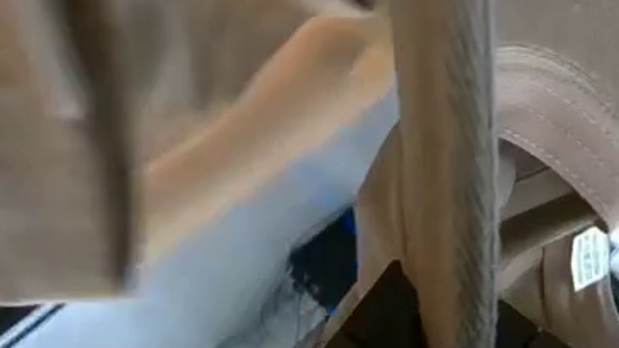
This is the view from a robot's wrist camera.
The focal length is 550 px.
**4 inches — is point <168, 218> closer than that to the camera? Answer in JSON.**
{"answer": false}

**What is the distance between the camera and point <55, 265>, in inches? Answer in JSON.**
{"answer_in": 6.1}

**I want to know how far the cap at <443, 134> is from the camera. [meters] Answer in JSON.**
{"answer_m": 0.068}

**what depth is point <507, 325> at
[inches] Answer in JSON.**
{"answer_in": 2.9}

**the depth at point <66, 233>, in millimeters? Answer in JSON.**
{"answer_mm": 151}

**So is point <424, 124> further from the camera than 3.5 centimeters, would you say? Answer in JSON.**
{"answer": true}

